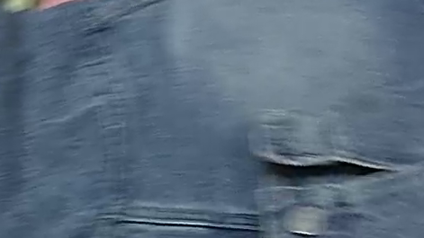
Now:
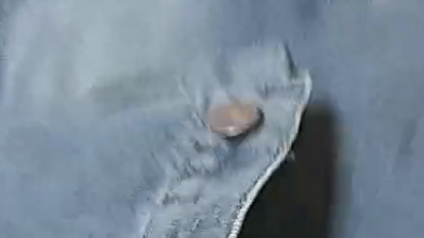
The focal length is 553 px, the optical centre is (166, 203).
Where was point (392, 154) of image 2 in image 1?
out of view
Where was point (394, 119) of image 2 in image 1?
out of view
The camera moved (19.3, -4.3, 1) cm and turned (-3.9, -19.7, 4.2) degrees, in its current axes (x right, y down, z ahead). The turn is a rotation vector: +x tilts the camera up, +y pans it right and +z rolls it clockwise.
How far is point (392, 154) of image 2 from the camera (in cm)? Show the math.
Same point in image 1: out of view, so can't triangulate
Estimated depth ≈ 17.2 cm
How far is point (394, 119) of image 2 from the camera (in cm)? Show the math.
Same point in image 1: out of view, so can't triangulate
Estimated depth ≈ 17.4 cm
